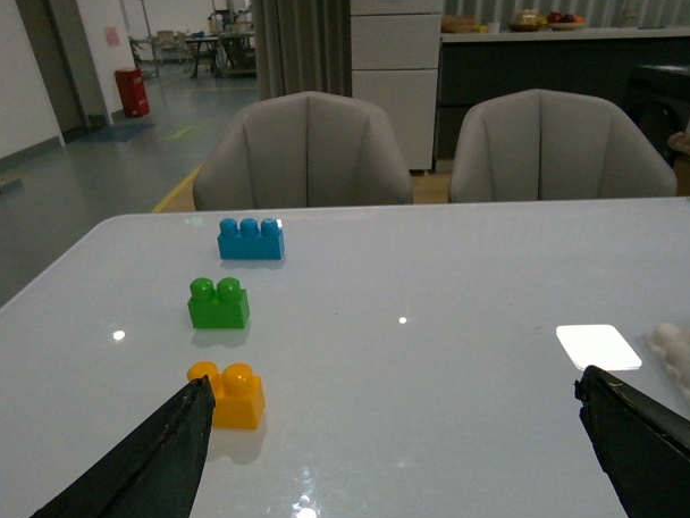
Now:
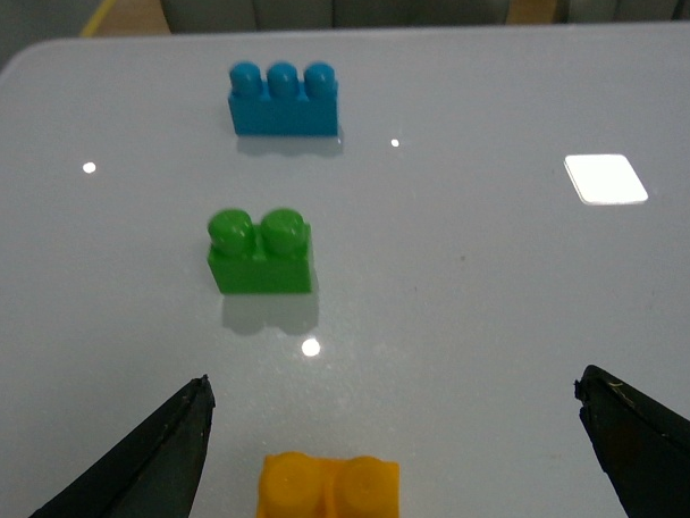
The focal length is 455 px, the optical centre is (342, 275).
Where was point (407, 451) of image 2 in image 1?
[278, 395]
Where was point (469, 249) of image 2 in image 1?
[343, 311]
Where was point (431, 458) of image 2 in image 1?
[290, 398]
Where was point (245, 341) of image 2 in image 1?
[202, 350]
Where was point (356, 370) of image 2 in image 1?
[261, 362]
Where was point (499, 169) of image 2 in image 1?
[375, 275]
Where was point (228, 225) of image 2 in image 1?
[200, 284]
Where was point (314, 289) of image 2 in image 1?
[247, 327]
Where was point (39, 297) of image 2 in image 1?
[91, 331]
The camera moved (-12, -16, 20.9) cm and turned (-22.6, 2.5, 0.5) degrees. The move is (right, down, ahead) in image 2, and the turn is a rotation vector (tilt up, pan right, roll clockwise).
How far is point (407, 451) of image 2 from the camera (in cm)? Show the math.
In image 1: (278, 395)
Lens distortion: small
Corrected for the turn = (278, 395) rotated by (22.6, -2.5, -0.5) degrees = (259, 213)
Disparity in y = 213 - 451 = -238 px
Pixels from centre = 213 - 275 = -62 px
Depth = (focal length * move down - pixels from centre * move ahead) / disparity = (455 * (-16) - (-62) * 20.9) / (-238) = (-7280 - (-1295.8)) / (-238) = -5984.2 / (-238) = 25.1 cm
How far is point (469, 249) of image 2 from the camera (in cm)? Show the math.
In image 1: (343, 311)
Lens distortion: small
Corrected for the turn = (343, 311) rotated by (22.6, -2.5, -0.5) degrees = (322, 126)
Disparity in x = 322 - 469 = -147 px
Pixels from centre = 322 - 342 = -20 px
Depth = (focal length * move right - pixels from centre * move ahead) / disparity = (455 * (-12) - (-20) * 20.9) / (-147) = (-5460 - (-418)) / (-147) = -5042 / (-147) = 34.3 cm
